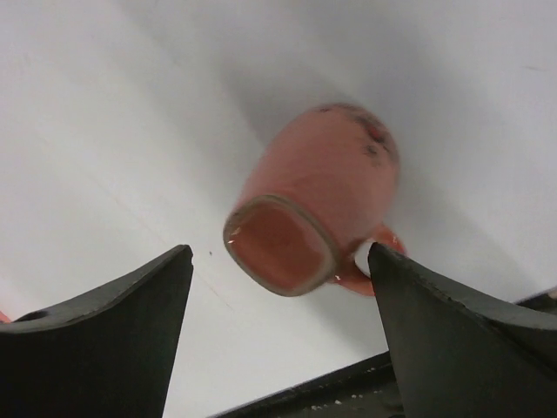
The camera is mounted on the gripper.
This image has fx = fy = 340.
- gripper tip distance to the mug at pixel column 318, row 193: 36 mm.
